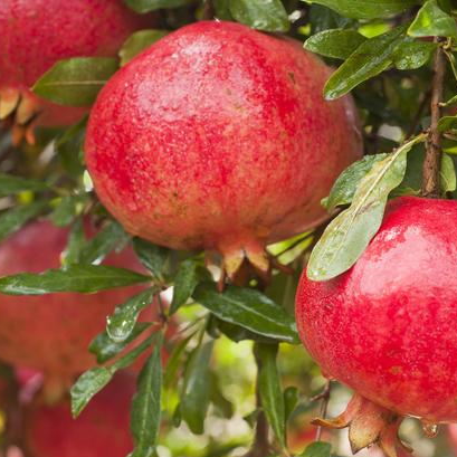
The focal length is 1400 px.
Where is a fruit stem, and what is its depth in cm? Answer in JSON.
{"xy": [434, 130], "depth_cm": 43.8}
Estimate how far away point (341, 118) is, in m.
0.485
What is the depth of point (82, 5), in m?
0.543
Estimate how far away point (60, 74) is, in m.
0.518
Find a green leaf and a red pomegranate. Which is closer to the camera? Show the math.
Green leaf: at (68, 281), depth ≈ 50.4 cm
Red pomegranate: at (219, 142), depth ≈ 45.7 cm
Comparison: 45.7 < 50.4
Closer to the camera: red pomegranate
